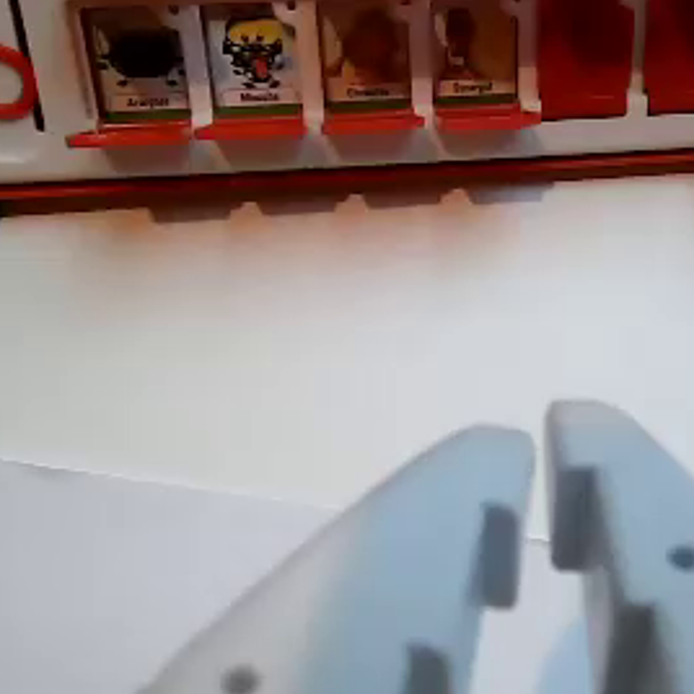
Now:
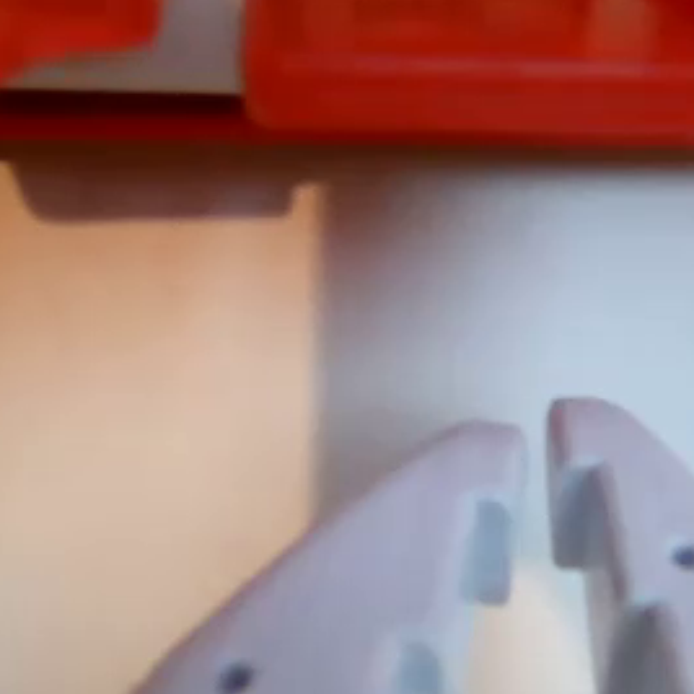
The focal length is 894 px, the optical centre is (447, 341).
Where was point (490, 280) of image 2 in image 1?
[503, 218]
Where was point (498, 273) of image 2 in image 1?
[505, 216]
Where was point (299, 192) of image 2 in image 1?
[443, 198]
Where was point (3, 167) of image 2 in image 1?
[359, 196]
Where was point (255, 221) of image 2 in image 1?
[430, 206]
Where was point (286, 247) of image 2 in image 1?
[440, 212]
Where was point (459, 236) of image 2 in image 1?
[492, 207]
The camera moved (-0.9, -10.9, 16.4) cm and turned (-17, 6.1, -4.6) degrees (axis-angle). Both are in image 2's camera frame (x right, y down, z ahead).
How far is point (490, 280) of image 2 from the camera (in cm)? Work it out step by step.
Same point in image 1: (503, 218)
Lens distortion: small
Corrected for the turn = (503, 218) rotated by (17, -6.1, 4.6) degrees = (430, -71)
Disparity in y = -71 - 280 = -351 px
Pixels from centre = -71 - 341 = -412 px
Depth = (focal length * move down - pixels from centre * move ahead) / disparity = (894 * (-10.9) - (-412) * 16.4) / (-351) = (-9744.6 - (-6756.8)) / (-351) = -2987.8 / (-351) = 8.5 cm
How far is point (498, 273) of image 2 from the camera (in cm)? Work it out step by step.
Same point in image 1: (505, 216)
Lens distortion: small
Corrected for the turn = (505, 216) rotated by (17, -6.1, 4.6) degrees = (432, -73)
Disparity in y = -73 - 273 = -346 px
Pixels from centre = -73 - 341 = -414 px
Depth = (focal length * move down - pixels from centre * move ahead) / disparity = (894 * (-10.9) - (-414) * 16.4) / (-346) = (-9744.6 - (-6789.6)) / (-346) = -2955 / (-346) = 8.5 cm
